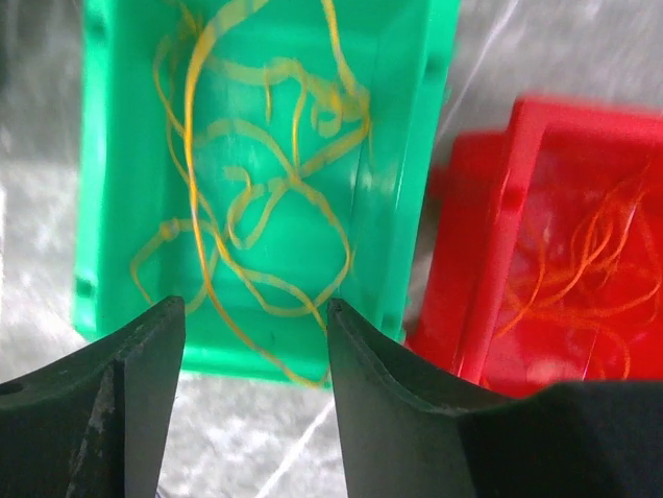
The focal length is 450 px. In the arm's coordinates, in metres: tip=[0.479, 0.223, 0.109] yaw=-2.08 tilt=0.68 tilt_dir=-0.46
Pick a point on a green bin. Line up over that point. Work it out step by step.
Green bin: at (102, 209)
Going straight down, the gripper lands at: (267, 252)
Offset right in the image ≈ -0.054 m
Offset up in the image ≈ 0.031 m
Image right, in the arm's axes = (cos(yaw), sin(yaw)) = (cos(-2.08), sin(-2.08)) = (-0.487, -0.873)
Image up, in the arm's axes = (-sin(yaw), cos(yaw)) = (0.873, -0.487)
Move = offset right * image right + offset up * image up = -0.054 * (-0.487, -0.873) + 0.031 * (0.873, -0.487) = (0.053, 0.032) m
Goal = tip + move = (0.479, 0.223) + (0.053, 0.032) = (0.532, 0.255) m
Distance to move = sqrt(0.053^2 + 0.032^2) = 0.062 m
Lined up already (within 0.02 m)? 0.062 >= 0.02, so no
